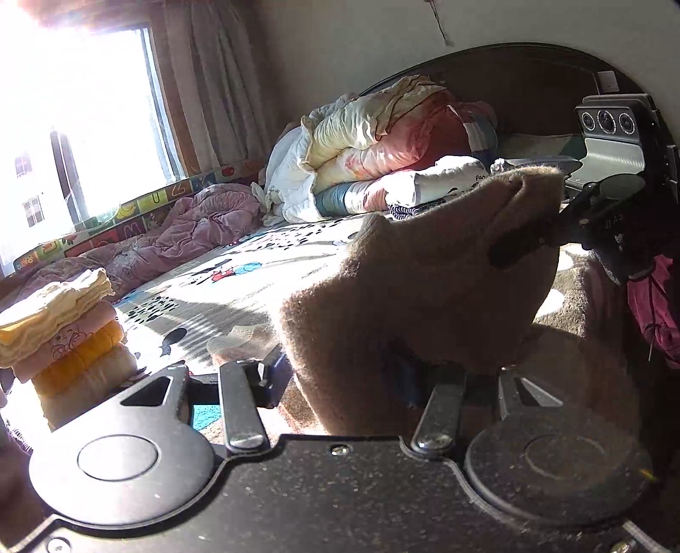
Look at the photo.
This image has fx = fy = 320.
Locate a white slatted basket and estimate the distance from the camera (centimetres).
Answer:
Not visible.
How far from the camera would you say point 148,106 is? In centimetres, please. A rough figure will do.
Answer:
153
